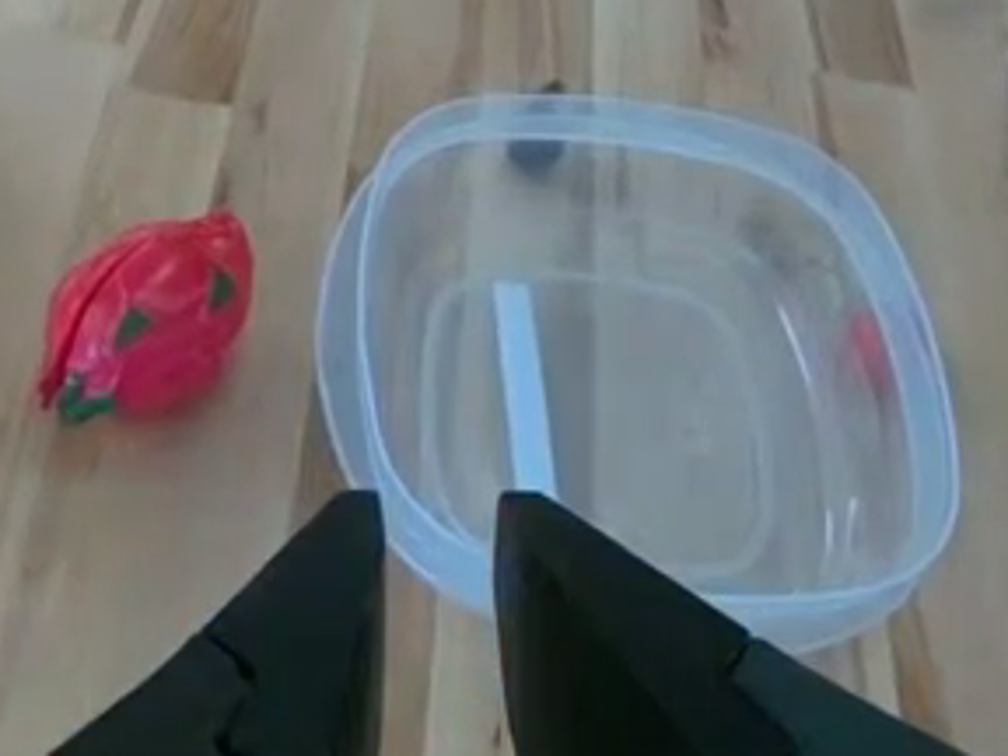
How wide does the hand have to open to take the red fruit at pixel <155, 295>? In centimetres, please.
Something like 5.4cm.
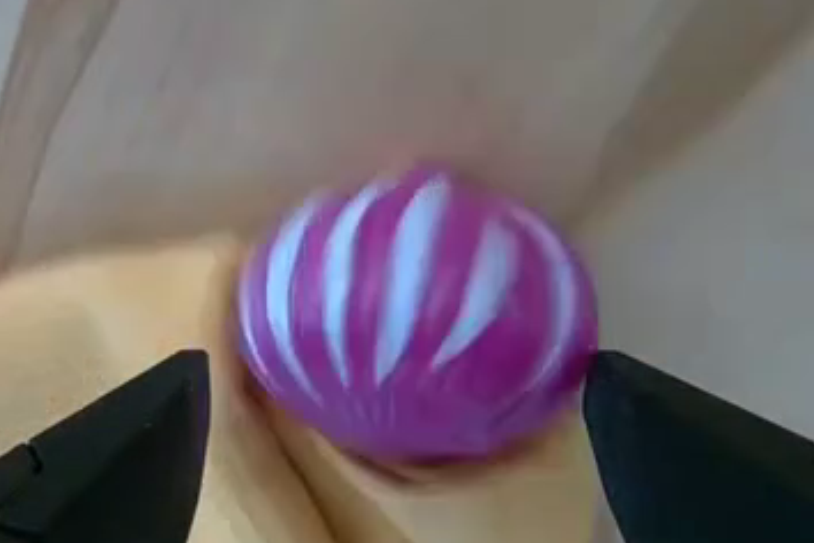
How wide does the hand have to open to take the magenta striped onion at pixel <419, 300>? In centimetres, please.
Something like 5.6cm.
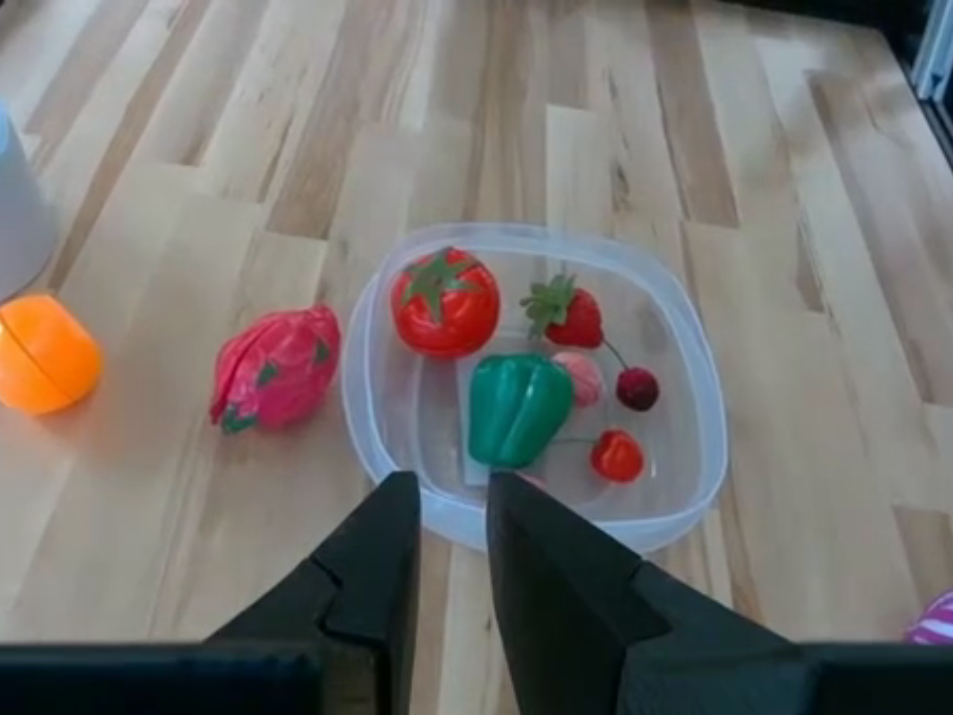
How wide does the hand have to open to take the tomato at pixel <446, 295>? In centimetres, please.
Something like 5.3cm.
